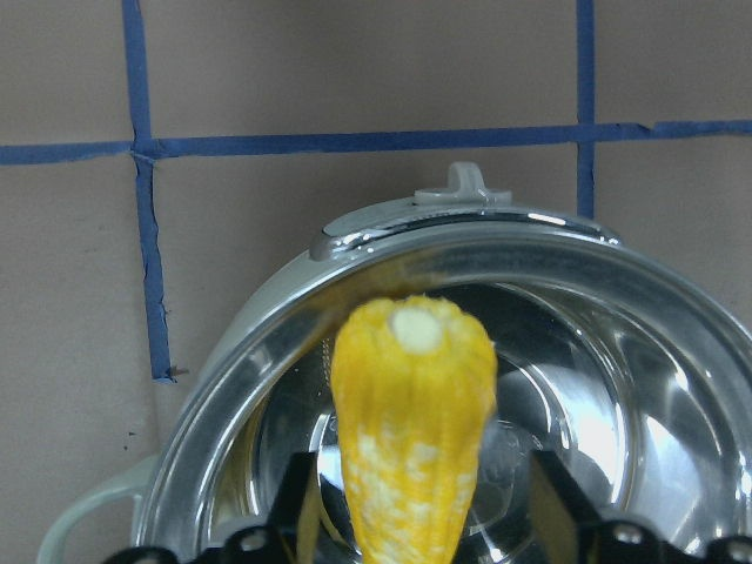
What two moves in the plane perpendicular to the gripper's axis would put the TCP in line with the corn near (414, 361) in centimetres? Round it. Answer: 0cm to the left, 3cm up
Along the approach direction, how far is the corn past the fingertips in centimetres? Round it. Answer: 2cm
